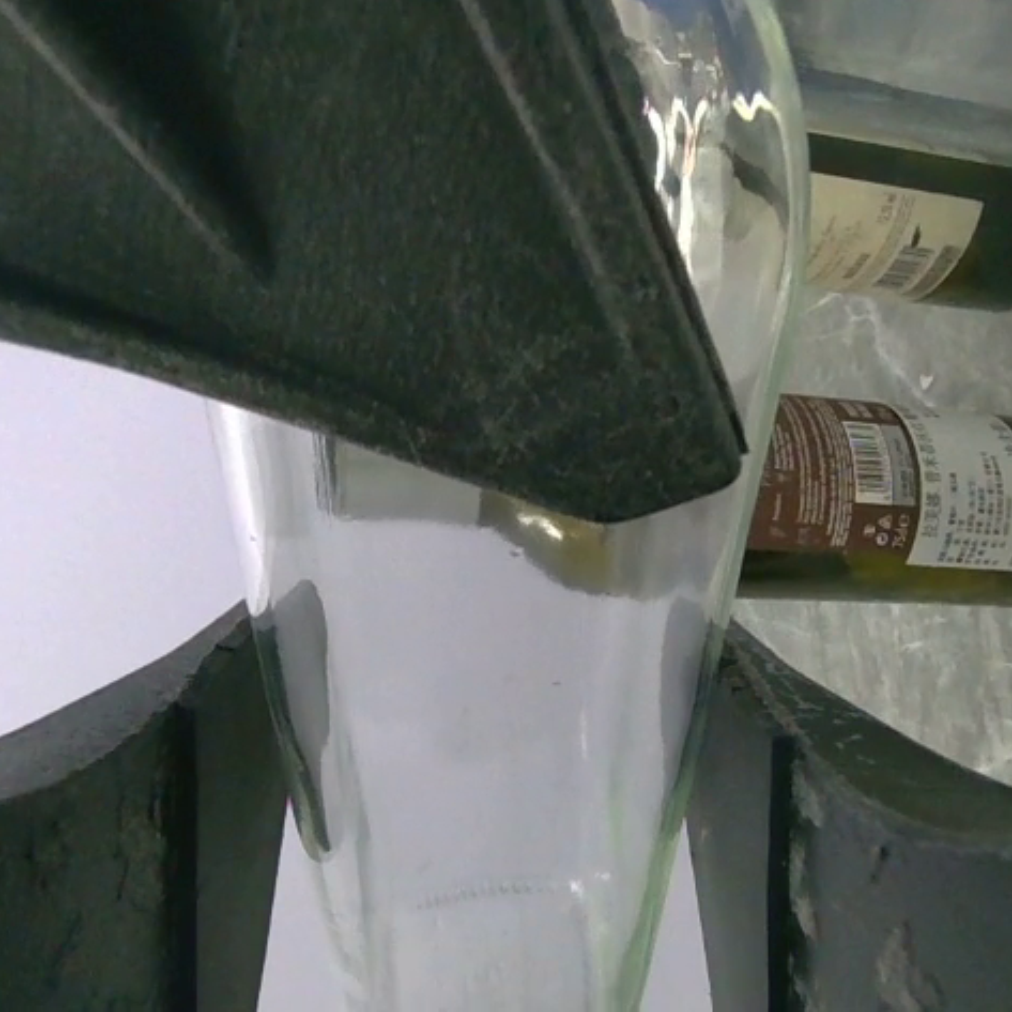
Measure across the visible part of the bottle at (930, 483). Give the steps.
True size ≈ 6.5 cm
Opposite edges: (920, 599), (936, 414)
Apparent size = sqrt((936 - 920)^2 + (599 - 414)^2) = 186 px
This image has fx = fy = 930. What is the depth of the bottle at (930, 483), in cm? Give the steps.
Depth = focal length * true size / apparent size = 930 * 6.5 / 186 = 32.5 cm
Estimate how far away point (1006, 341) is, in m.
0.389
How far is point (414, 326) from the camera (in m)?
0.065
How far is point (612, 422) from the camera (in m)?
0.067
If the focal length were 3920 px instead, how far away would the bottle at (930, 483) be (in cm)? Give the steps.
Depth = focal length * true size / apparent size = 3920 * 6.5 / 186 = 137.0 cm
